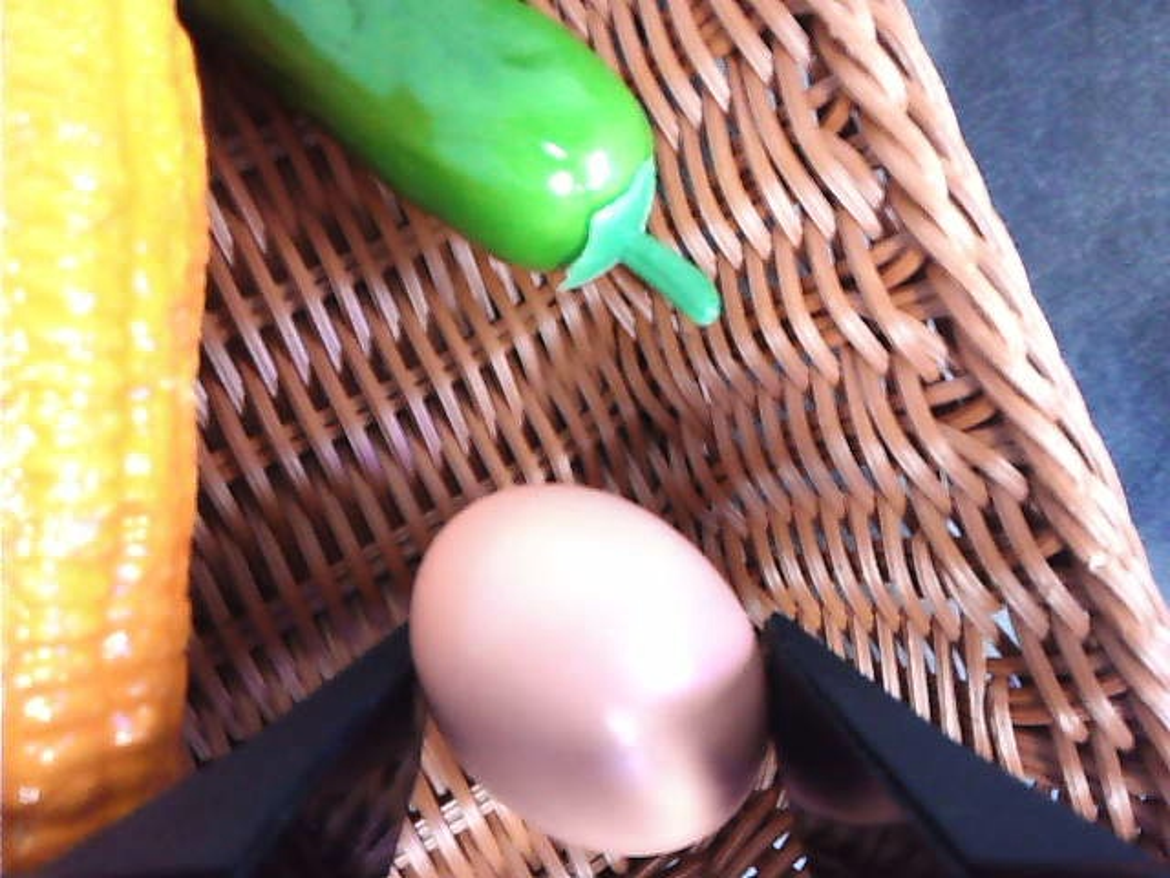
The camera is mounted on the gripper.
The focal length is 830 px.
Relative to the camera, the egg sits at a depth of 94 mm.
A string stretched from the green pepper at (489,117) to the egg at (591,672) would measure 72 mm.
